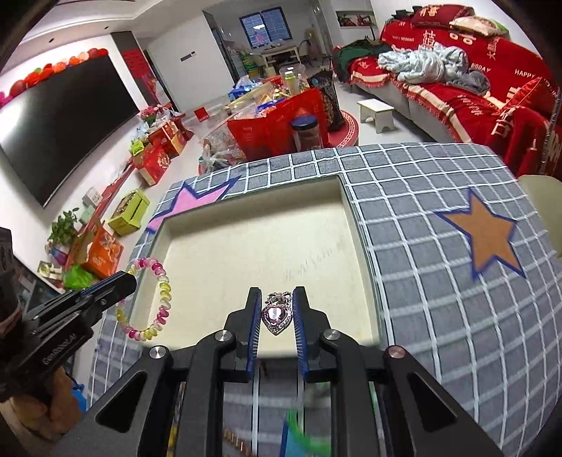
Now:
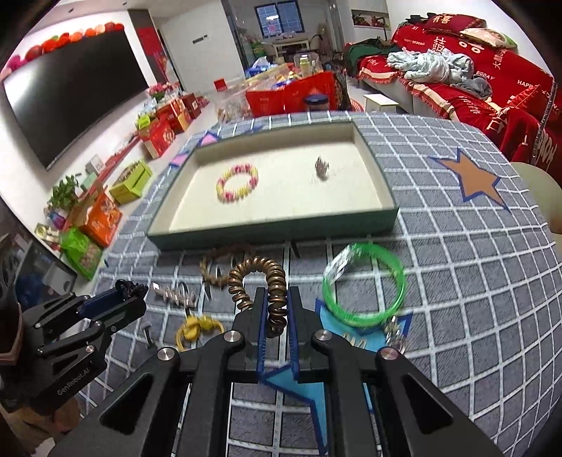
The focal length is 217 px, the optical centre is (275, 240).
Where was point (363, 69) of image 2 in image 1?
[354, 73]
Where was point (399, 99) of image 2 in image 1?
[394, 102]
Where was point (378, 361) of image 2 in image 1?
on the gripper
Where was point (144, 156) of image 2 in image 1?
[140, 184]
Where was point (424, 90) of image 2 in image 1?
[420, 92]
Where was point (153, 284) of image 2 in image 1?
hidden
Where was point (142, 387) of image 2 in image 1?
on the gripper
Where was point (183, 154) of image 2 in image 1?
[160, 215]
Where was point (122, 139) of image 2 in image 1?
[117, 168]
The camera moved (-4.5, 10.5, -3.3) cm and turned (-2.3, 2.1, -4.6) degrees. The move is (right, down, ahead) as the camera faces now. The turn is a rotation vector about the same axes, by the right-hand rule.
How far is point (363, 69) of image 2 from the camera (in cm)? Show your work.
Match in image 1: (354, 73)
Lens distortion: too large to triangulate
Depth: about 161.5 cm
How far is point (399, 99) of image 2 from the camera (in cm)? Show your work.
Match in image 1: (394, 102)
Lens distortion: too large to triangulate
Depth: about 120.8 cm
